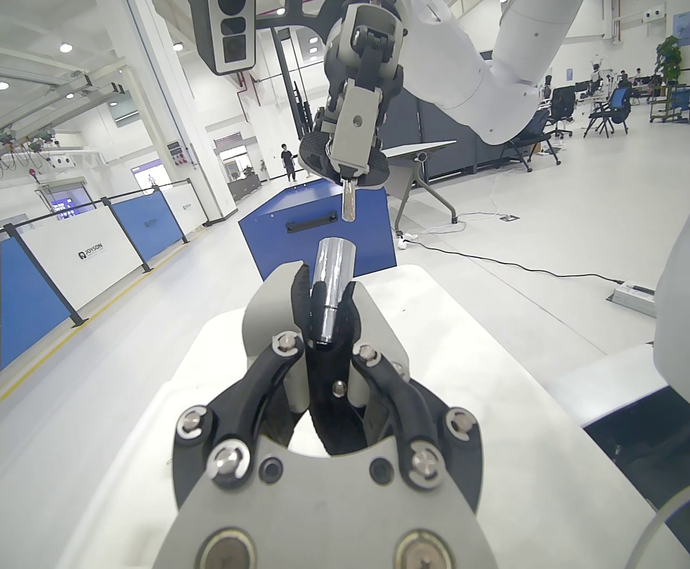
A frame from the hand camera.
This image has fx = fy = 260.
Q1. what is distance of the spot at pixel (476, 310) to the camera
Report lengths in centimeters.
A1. 138.3 cm

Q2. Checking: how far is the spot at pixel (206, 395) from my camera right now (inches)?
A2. 16.1 in

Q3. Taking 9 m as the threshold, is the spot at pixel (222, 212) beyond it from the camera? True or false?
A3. false

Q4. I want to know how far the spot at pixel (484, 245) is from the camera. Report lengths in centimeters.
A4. 196.0 cm

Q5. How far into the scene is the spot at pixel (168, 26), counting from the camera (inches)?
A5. 157.4 in

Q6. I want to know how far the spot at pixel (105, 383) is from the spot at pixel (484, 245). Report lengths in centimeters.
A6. 286.0 cm

